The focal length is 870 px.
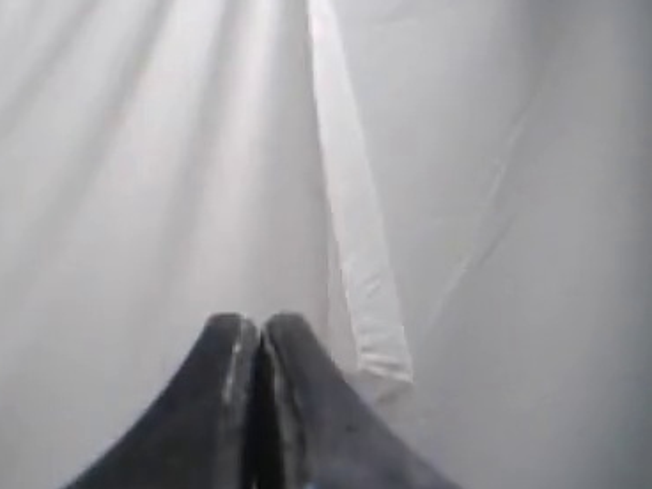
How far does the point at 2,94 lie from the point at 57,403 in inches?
16.32

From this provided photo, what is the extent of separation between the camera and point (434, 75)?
1105mm

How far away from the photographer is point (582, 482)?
111.7 cm

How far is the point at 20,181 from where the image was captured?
113.0 centimetres

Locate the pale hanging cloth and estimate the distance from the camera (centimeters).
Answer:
[36, 142], 112.7 centimeters

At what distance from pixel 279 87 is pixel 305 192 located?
0.138 metres

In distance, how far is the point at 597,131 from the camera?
1103 millimetres

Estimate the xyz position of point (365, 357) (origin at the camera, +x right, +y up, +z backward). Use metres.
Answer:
(0.049, -0.139, -1.113)

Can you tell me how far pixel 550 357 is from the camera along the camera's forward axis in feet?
3.660

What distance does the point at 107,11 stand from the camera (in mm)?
1114

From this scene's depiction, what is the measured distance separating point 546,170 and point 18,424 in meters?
0.750

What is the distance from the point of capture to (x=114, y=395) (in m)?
1.130

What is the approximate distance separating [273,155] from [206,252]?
0.153 meters

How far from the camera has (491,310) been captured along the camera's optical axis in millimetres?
1117

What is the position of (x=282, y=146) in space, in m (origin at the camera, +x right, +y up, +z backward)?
(-0.055, 0.126, -1.108)
